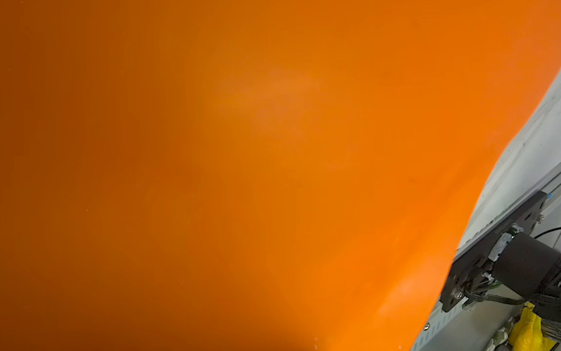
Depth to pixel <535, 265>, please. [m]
0.328 metres
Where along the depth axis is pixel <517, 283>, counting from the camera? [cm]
33.5 centimetres
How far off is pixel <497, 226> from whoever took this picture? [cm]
35.3 centimetres
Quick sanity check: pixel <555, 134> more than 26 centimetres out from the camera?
Yes
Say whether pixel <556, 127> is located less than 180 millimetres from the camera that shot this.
No
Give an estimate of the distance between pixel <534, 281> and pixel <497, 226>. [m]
0.067 metres
